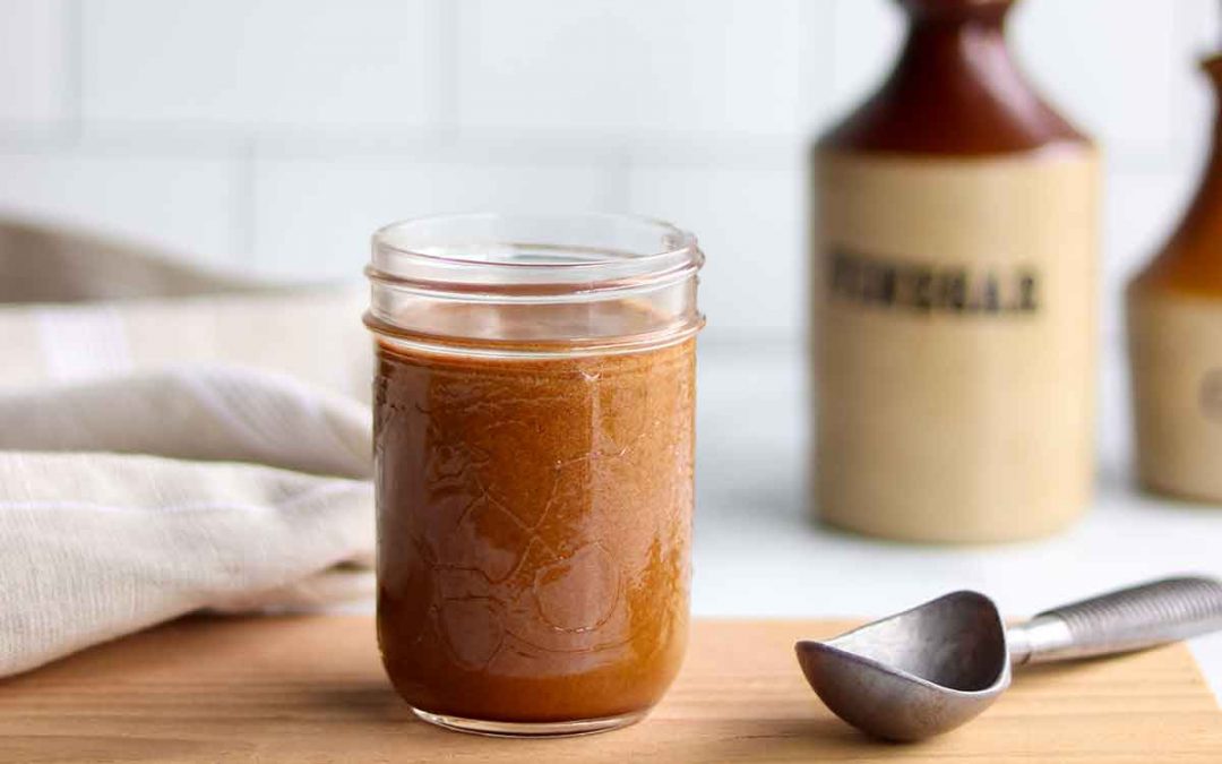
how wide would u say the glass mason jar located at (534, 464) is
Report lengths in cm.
6.6 cm
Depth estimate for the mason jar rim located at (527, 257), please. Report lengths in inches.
22.9 in
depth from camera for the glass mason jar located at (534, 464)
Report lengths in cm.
53.6 cm
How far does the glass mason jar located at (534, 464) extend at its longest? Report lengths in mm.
109 mm
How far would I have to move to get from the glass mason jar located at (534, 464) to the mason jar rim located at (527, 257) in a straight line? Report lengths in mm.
65 mm
